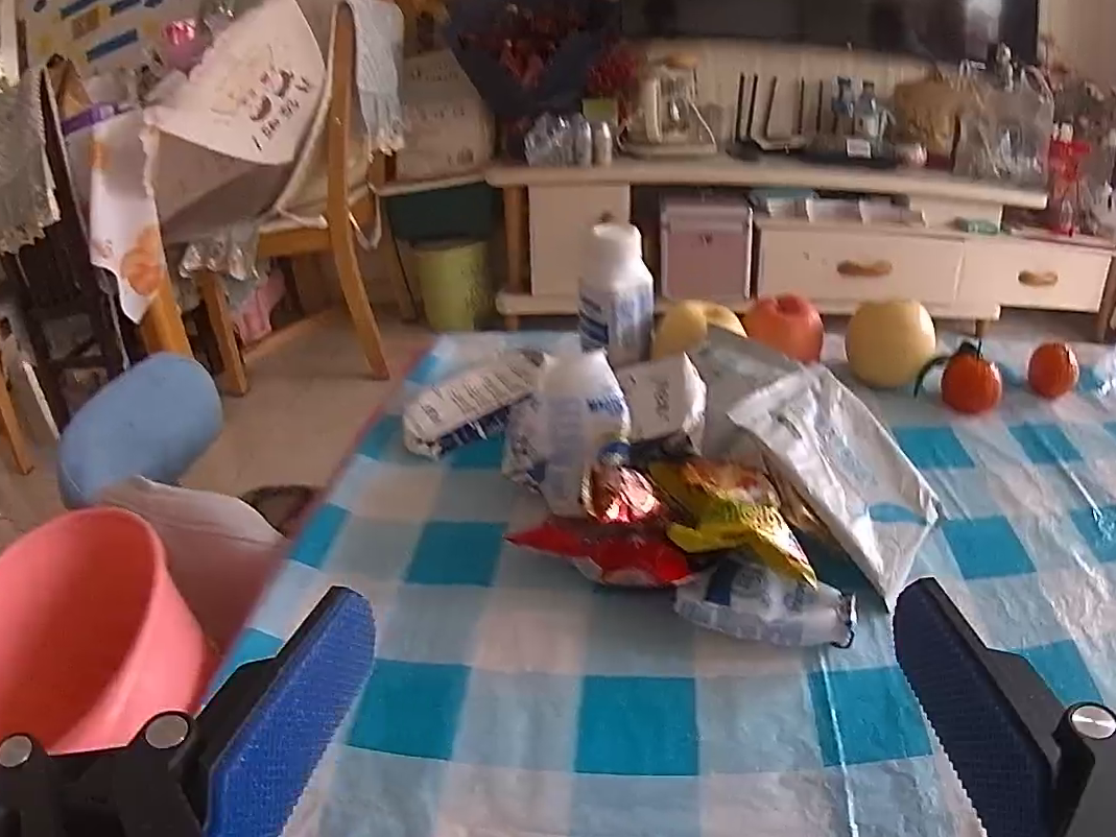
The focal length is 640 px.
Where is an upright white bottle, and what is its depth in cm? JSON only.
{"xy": [616, 295], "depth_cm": 48.4}
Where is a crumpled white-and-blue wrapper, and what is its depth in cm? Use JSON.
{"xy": [767, 608], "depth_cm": 30.7}
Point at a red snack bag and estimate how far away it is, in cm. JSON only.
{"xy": [611, 551], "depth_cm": 33.8}
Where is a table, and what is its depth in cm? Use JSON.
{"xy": [637, 765], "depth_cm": 25.8}
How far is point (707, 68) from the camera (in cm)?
156.2
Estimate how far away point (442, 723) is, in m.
0.272
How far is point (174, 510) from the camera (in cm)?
37.9
